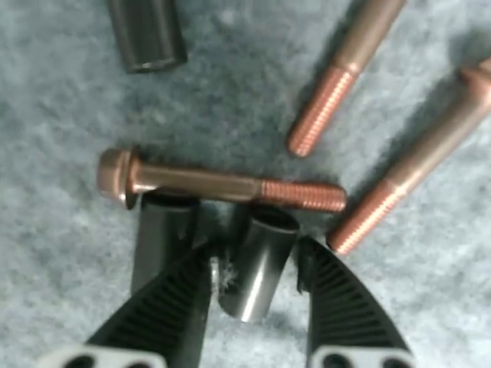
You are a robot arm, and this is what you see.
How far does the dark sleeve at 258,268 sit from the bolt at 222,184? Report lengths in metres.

0.028

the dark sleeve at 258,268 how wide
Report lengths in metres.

0.016

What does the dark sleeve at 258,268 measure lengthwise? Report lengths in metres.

0.037

